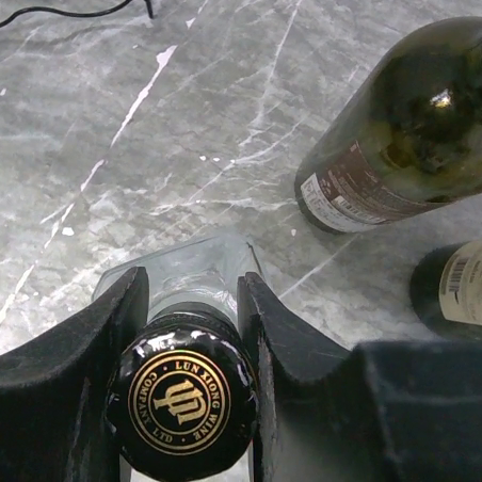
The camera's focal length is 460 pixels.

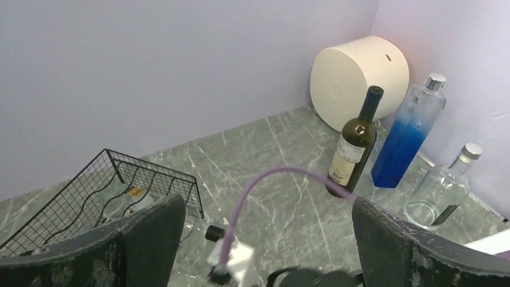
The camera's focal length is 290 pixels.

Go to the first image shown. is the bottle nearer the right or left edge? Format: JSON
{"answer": "right"}
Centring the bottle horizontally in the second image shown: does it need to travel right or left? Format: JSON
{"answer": "left"}
